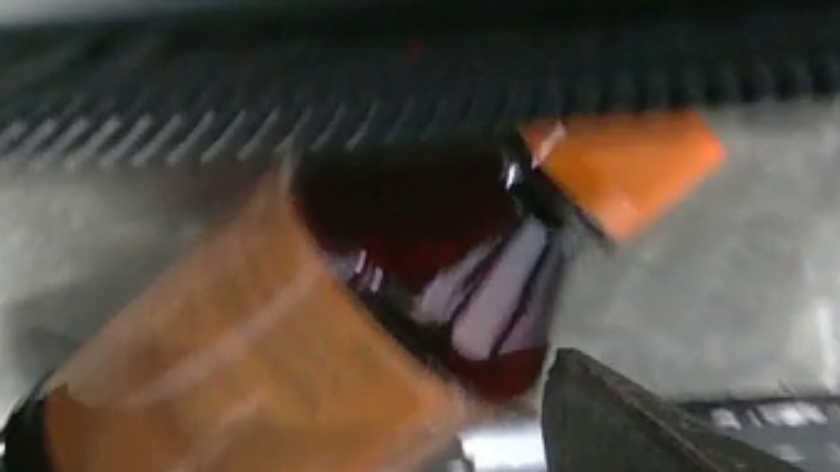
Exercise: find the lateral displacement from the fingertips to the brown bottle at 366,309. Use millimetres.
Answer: Something like 14 mm to the right.
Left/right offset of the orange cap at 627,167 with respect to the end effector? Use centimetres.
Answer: I'd say 4.3 cm to the right.
